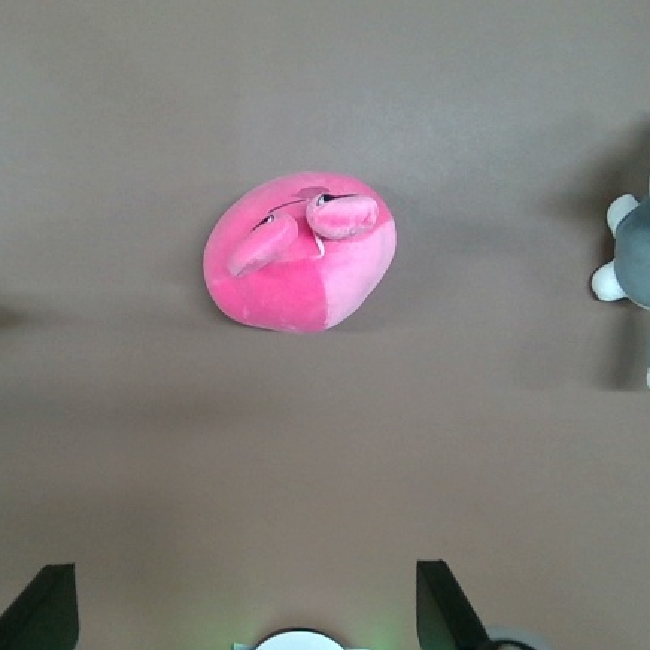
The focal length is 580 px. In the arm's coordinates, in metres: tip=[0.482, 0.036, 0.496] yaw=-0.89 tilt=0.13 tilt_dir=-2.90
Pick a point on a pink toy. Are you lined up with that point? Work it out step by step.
Pink toy: at (300, 249)
Going straight down, the gripper lands at: (292, 327)
Offset right in the picture ≈ 0.009 m
Offset up in the picture ≈ 0.075 m
Picture right, in the arm's axes = (cos(yaw), sin(yaw)) = (cos(-0.89), sin(-0.89)) = (0.629, -0.777)
Picture up, in the arm's axes = (-sin(yaw), cos(yaw)) = (0.777, 0.629)
Move = offset right * picture right + offset up * picture up = 0.009 * (0.629, -0.777) + 0.075 * (0.777, 0.629) = (0.064, 0.040) m
New position = tip + move = (0.482, 0.036) + (0.064, 0.040) = (0.546, 0.076) m
Distance to move = sqrt(0.064^2 + 0.040^2) = 0.075 m
Lined up (within 0.02 m)? 0.075 >= 0.02, so no
